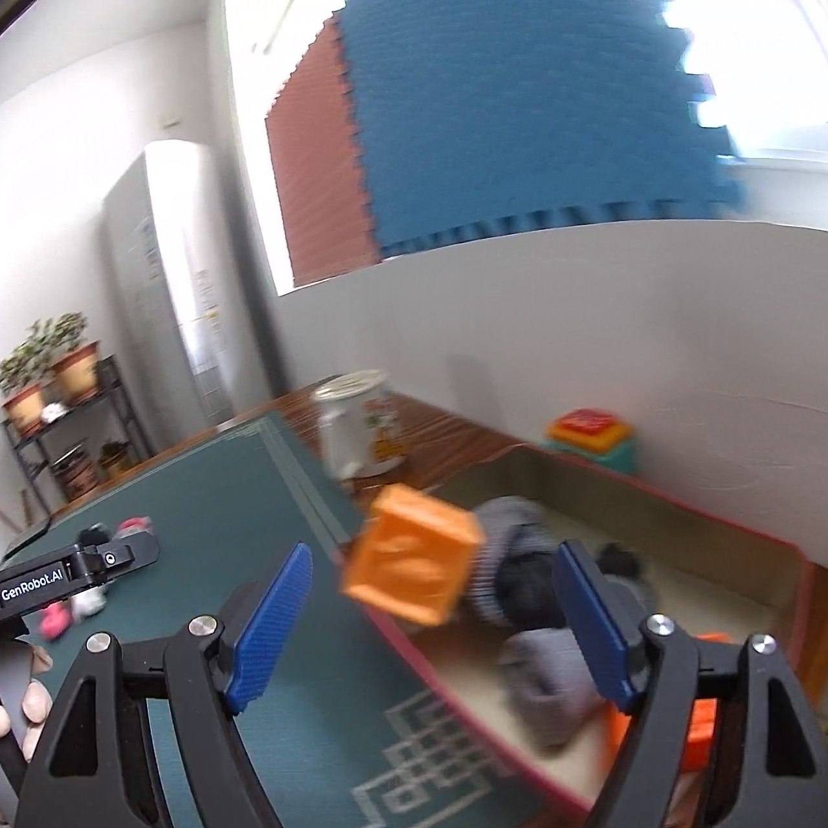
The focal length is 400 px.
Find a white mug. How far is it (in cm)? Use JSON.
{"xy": [358, 423], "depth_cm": 41.0}
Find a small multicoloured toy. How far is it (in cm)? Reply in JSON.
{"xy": [594, 434], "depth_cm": 29.9}
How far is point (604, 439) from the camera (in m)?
0.293
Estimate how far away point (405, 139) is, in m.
0.424
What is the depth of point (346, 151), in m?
0.550
